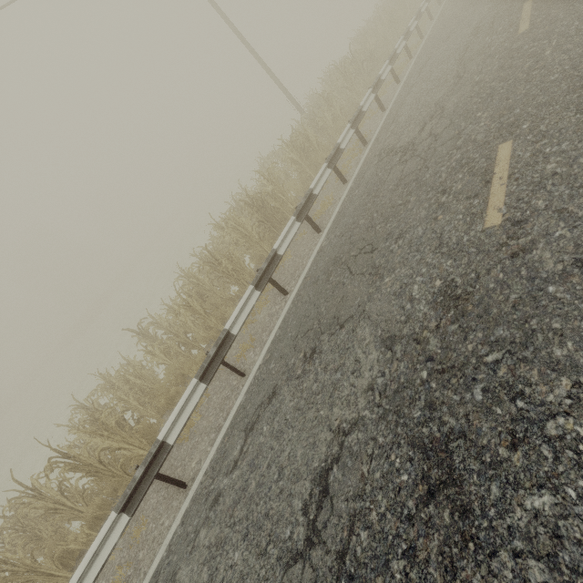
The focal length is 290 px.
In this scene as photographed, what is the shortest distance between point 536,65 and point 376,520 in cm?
726

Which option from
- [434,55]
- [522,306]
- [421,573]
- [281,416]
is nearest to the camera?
[421,573]

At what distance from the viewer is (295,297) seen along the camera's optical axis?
6.00 meters

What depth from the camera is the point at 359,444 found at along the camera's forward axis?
298 centimetres

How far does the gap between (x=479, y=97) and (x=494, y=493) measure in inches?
265

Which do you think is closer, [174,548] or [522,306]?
[522,306]

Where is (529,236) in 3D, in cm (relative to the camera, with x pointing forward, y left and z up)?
(311, -254, 59)

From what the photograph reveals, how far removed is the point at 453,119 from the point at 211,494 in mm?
7860

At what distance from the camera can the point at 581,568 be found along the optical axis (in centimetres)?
163

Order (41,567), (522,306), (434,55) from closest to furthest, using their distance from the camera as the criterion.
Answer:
(522,306)
(41,567)
(434,55)

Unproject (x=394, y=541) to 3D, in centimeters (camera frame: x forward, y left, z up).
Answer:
(228, -81, -196)

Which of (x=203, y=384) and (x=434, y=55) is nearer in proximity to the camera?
(x=203, y=384)

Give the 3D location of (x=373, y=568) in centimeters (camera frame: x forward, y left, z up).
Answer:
(227, -63, -216)

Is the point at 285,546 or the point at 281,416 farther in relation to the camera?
the point at 281,416

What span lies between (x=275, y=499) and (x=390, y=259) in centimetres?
353

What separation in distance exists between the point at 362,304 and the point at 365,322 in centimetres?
38

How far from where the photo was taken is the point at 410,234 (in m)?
4.52

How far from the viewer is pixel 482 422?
2369mm

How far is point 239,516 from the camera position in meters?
3.51

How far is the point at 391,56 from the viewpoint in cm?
1026

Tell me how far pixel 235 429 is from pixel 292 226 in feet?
14.2

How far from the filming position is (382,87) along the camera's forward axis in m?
12.0
